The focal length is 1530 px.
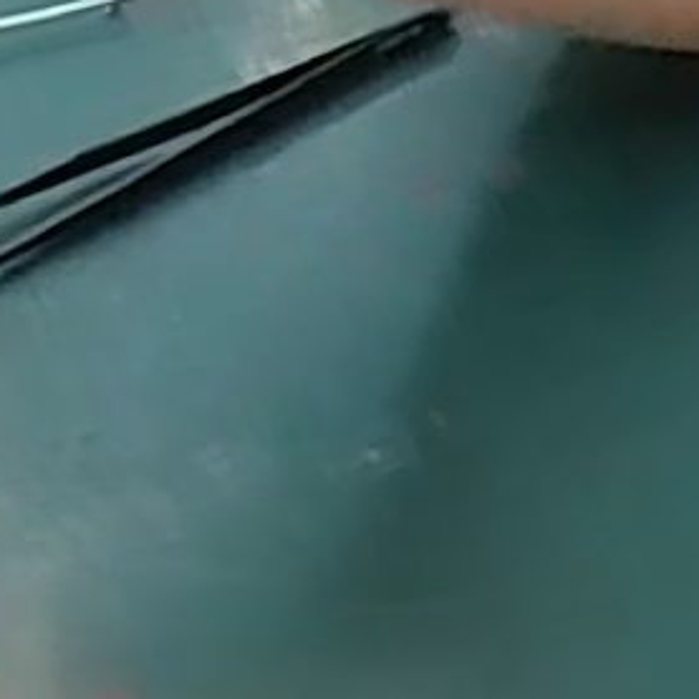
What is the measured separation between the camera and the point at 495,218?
29.8 cm

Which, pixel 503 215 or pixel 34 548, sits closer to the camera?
pixel 34 548

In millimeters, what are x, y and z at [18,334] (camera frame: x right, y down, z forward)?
(-59, -3, 271)

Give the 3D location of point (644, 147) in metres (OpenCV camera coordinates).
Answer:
(0.059, -0.040, 0.308)

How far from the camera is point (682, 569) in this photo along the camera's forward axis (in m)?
0.25

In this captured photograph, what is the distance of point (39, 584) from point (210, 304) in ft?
0.21

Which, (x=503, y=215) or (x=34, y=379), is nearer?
(x=34, y=379)

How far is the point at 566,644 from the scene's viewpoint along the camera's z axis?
239 mm

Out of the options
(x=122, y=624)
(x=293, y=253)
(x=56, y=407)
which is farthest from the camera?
(x=293, y=253)

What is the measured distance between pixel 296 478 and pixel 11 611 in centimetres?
5.0

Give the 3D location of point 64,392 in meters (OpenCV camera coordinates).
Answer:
(-0.049, 0.007, 0.261)

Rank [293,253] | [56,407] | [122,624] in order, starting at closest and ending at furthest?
[122,624] < [56,407] < [293,253]

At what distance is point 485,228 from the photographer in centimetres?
29.6

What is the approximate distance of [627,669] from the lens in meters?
0.24

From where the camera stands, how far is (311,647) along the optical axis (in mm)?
235

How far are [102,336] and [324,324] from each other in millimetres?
40

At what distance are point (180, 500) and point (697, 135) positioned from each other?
0.14 m

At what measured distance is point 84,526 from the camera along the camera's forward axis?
0.803 ft

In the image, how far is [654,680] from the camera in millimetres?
237

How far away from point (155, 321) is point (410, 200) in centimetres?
5.9

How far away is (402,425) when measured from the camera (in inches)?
10.29

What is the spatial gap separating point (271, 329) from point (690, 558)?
82 mm
